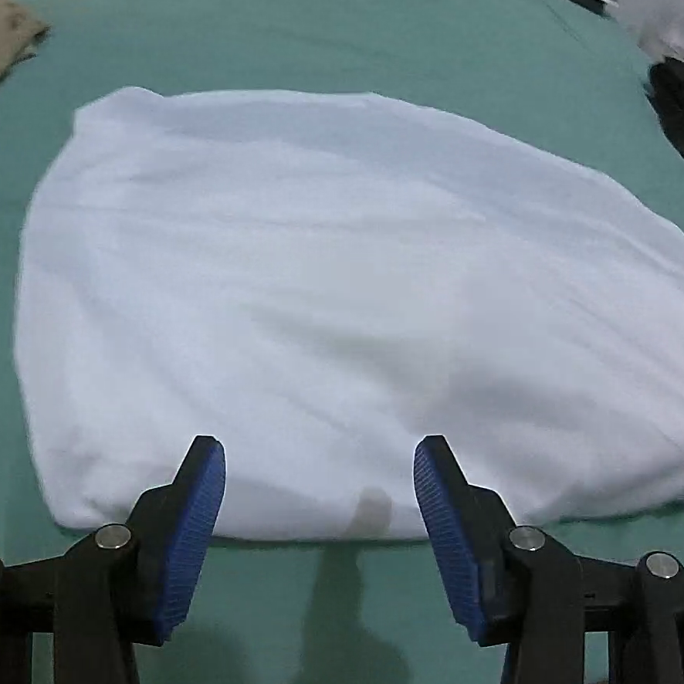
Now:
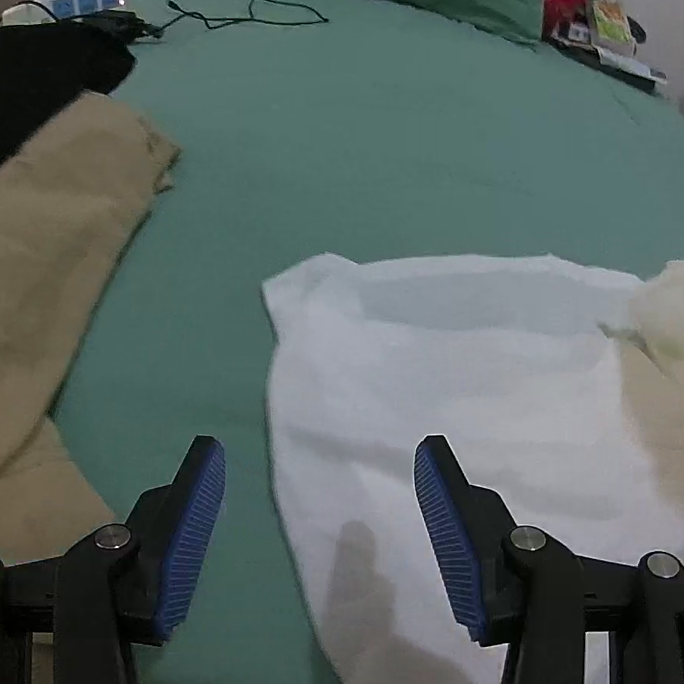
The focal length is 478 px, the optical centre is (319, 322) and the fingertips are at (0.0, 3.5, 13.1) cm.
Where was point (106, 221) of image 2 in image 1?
out of view
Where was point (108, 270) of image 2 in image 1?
out of view
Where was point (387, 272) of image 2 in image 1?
[192, 102]
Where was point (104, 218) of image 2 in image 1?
out of view
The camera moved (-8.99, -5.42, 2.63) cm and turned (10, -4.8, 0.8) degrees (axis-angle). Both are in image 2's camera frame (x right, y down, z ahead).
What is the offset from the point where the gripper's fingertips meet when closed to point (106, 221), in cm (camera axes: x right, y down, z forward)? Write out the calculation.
Match in image 1: out of view, so can't triangulate
Depth ≈ 19.0 cm
Right of the camera ≈ -9.3 cm
Down from the camera ≈ -4.4 cm
Offset = (right, down, depth) − fingertips = (-9.3, -4.4, 19.0) − (0.0, 3.5, 13.1) = (-9.3, -7.9, 5.9) cm
Between the fingers? no
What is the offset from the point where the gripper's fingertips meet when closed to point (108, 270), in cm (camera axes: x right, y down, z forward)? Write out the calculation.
Match in image 1: out of view, so can't triangulate
Depth ≈ 19.1 cm
Right of the camera ≈ -9.1 cm
Down from the camera ≈ -2.2 cm
Offset = (right, down, depth) − fingertips = (-9.1, -2.2, 19.1) − (0.0, 3.5, 13.1) = (-9.1, -5.7, 6.0) cm
Between the fingers? no
